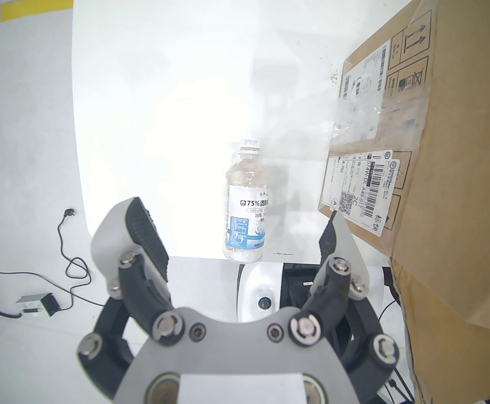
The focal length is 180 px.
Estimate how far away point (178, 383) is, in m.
0.044
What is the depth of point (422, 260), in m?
0.128
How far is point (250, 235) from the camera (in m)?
0.260
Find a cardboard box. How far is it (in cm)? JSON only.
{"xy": [415, 97], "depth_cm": 13.3}
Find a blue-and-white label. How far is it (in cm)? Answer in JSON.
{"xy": [247, 205], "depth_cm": 25.0}
